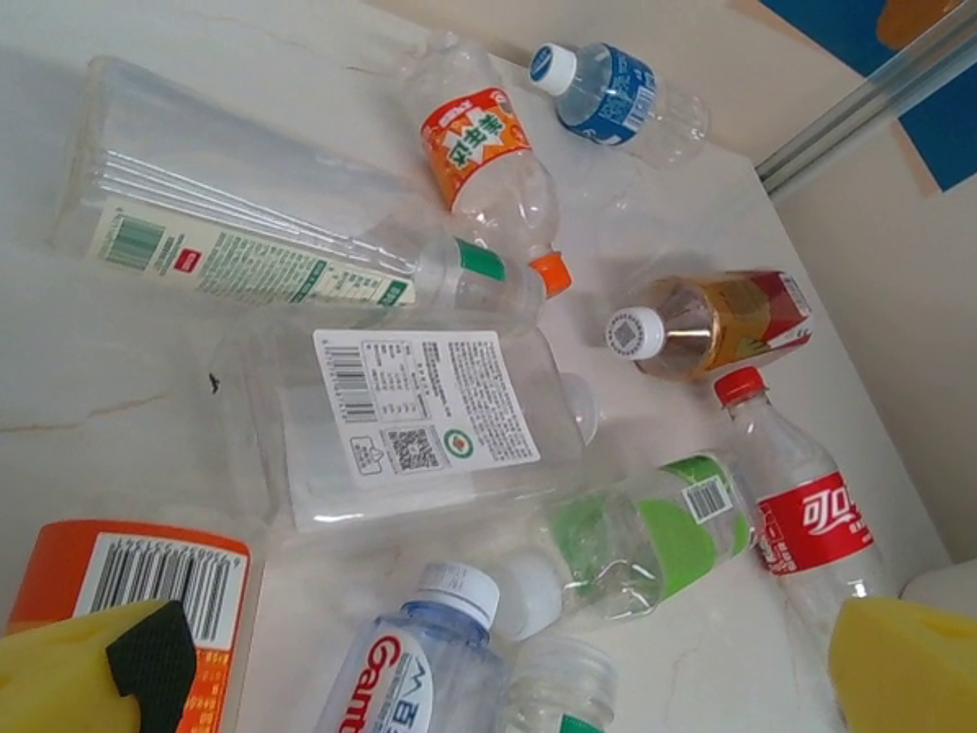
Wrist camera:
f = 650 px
Query: Would moving the gripper left in the camera's view bring it closer to the red-labelled bottle near [819, 547]? Return JSON.
Result: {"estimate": "no"}
Query: Seen from the wrist camera, if the arm fetches the red-labelled bottle near [819, 547] and brings it back to the gripper's starting point, is the trip back a move to the left? Return JSON.
Result: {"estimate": "yes"}
